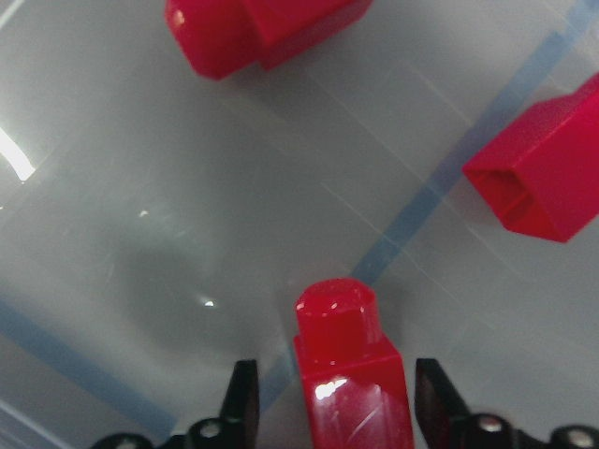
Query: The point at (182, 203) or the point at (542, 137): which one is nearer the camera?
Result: Pretty sure it's the point at (542, 137).
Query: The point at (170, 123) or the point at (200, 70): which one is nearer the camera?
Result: Pretty sure it's the point at (200, 70).
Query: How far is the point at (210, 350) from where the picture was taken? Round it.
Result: It's roughly 6 inches from the lens.
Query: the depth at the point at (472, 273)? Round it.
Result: The depth is 7 inches.
